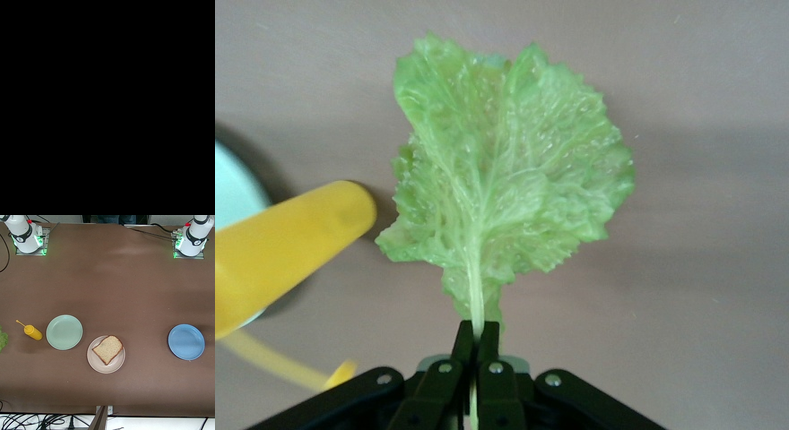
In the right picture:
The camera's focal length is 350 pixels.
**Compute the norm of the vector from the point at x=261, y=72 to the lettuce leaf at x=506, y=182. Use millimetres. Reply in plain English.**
roughly 222 millimeters

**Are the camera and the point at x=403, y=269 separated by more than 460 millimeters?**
no

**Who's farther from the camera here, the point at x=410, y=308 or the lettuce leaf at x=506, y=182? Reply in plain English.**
The more distant is the point at x=410, y=308.

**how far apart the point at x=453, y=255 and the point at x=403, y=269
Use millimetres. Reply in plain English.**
My estimate is 151 millimeters.

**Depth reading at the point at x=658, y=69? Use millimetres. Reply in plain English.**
About 222 millimeters from the camera.

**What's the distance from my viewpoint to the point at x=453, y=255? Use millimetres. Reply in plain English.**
163 millimeters or so.

